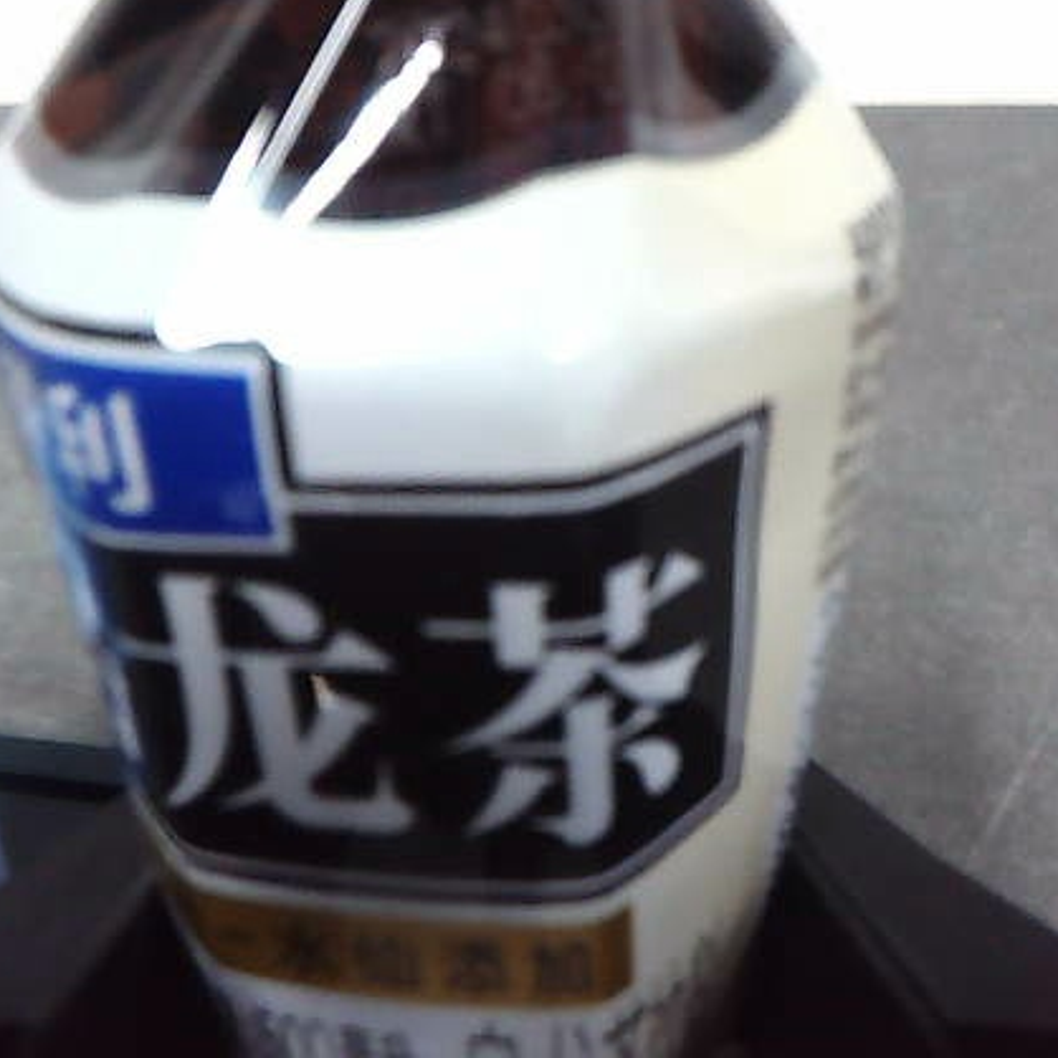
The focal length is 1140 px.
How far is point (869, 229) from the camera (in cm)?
6.3
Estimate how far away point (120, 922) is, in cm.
7.8
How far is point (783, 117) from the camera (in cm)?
6.4
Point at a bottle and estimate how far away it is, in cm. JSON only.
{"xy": [423, 261], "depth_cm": 5.3}
